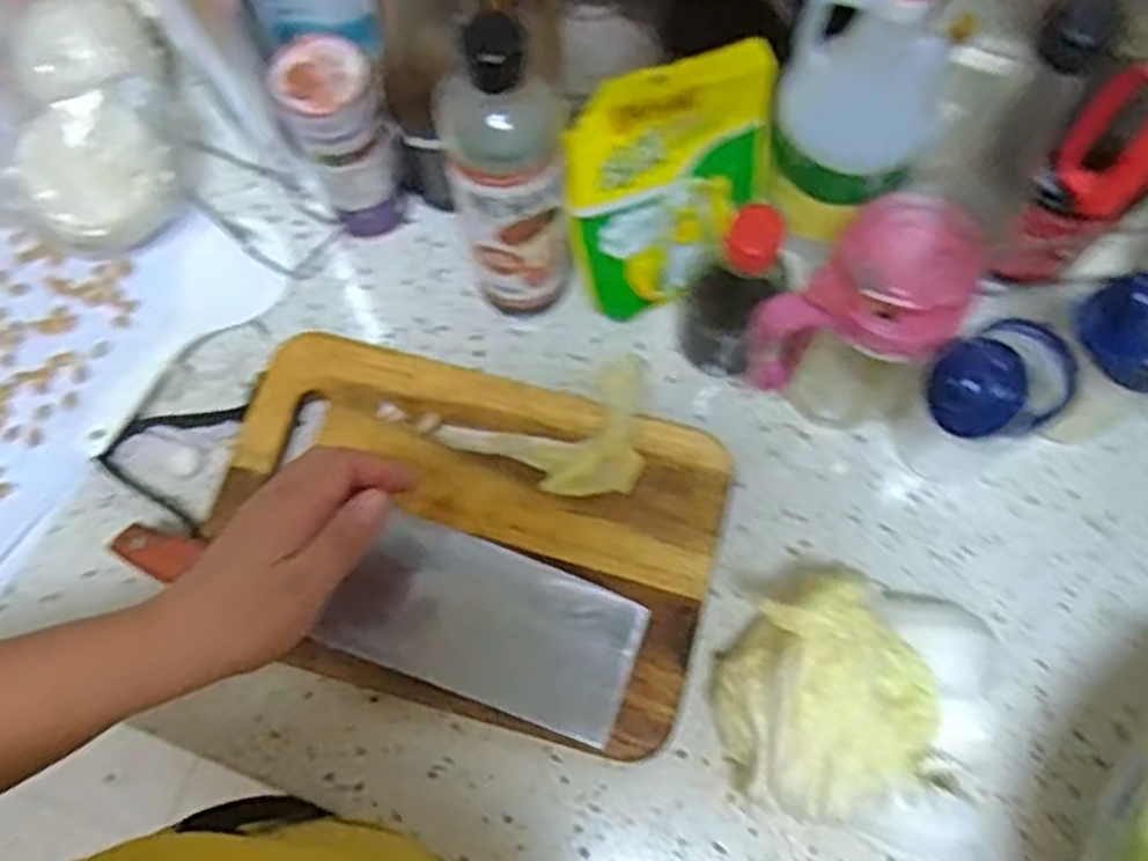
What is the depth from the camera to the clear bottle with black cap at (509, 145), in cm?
51.0
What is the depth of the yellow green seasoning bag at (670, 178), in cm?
55.9
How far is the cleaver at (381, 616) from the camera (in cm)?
53.7
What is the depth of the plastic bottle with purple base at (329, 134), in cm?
57.0
